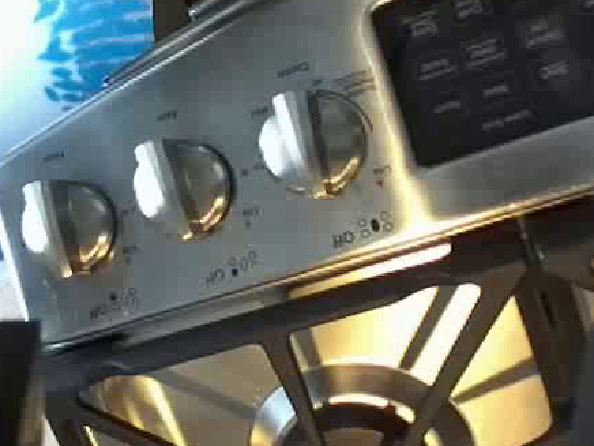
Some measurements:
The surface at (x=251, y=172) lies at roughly 516 mm from the camera.
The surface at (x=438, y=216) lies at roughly 504 mm from the camera.
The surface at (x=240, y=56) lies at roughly 506 mm from the camera.
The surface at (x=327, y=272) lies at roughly 526 mm from the camera.
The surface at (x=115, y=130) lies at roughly 533 mm from the camera.
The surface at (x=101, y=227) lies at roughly 533 mm from the camera.
